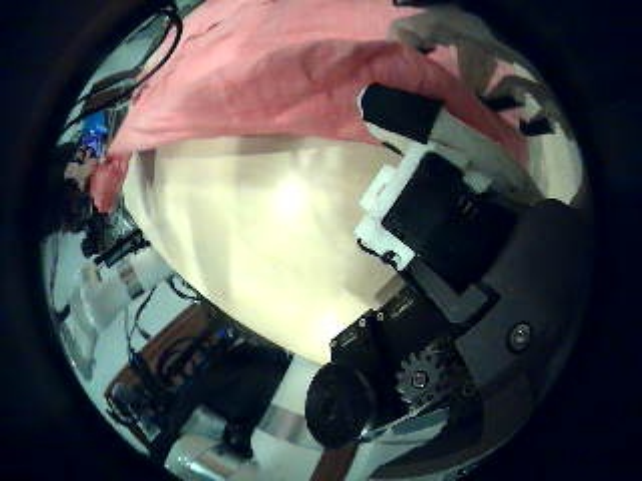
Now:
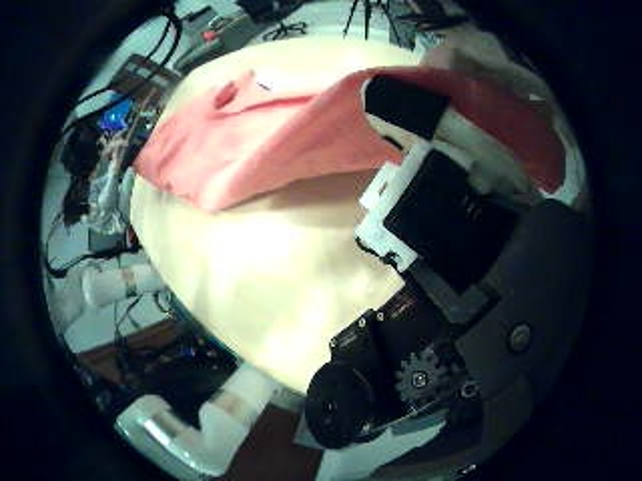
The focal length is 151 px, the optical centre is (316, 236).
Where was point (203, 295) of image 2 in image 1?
[211, 272]
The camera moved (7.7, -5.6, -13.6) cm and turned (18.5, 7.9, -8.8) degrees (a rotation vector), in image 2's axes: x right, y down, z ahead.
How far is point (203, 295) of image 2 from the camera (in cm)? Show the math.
Same point in image 1: (211, 272)
Lens distortion: too large to triangulate
Depth by eye: about 26.2 cm
